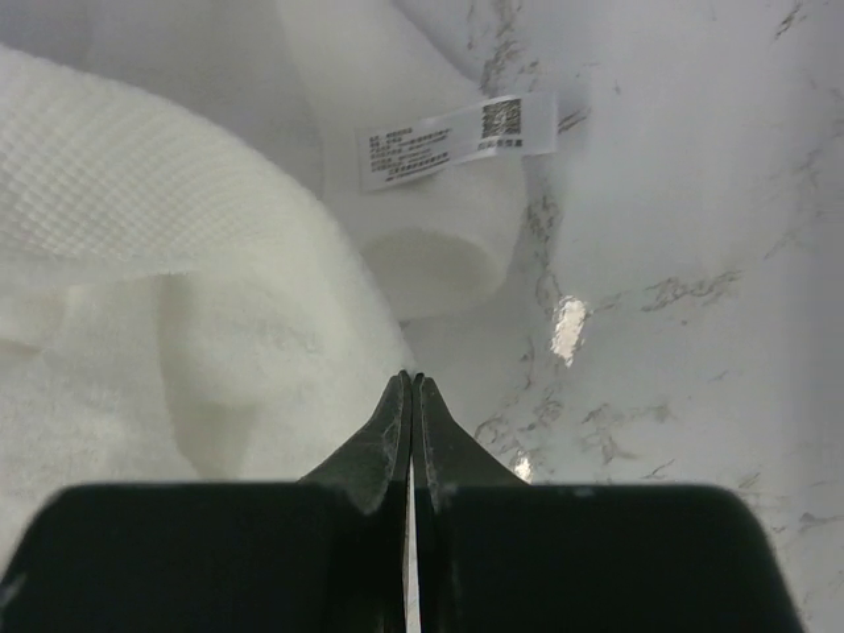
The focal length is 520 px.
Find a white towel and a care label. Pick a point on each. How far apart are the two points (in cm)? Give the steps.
White towel: pixel (198, 326), depth ≈ 21.3 cm
Care label: pixel (517, 124), depth ≈ 21.9 cm
Difference in the image plane ≈ 15.9 cm
Depth difference = 21.9 − 21.3 = 0.6 cm
Straight-line distance = √(difference in the image plane² + depth difference²) = √(15.9² + 0.6²) = 15.9 cm
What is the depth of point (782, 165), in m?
0.202
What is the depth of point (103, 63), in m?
0.253
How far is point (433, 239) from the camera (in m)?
0.232
